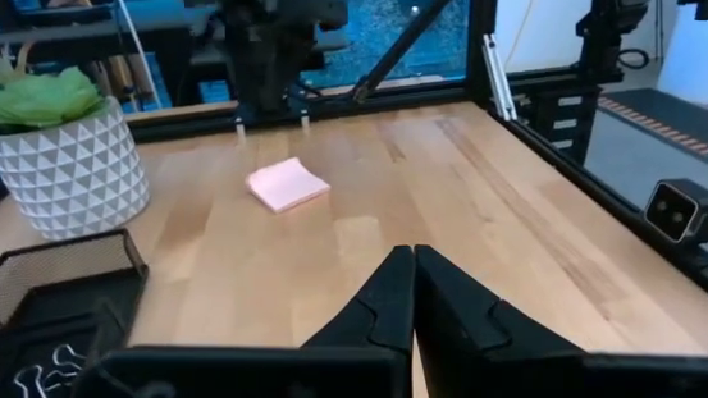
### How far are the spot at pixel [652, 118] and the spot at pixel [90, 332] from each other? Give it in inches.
About 120.9 in, straight-line.

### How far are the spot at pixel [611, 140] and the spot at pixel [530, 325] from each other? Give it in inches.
About 106.6 in, straight-line.

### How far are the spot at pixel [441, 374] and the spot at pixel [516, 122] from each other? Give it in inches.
About 24.4 in, straight-line.

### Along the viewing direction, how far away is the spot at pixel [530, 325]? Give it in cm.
Estimated at 6.4 cm.

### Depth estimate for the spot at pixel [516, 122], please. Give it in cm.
About 62.9 cm.

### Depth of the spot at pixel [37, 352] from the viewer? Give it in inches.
It's about 12.0 in away.

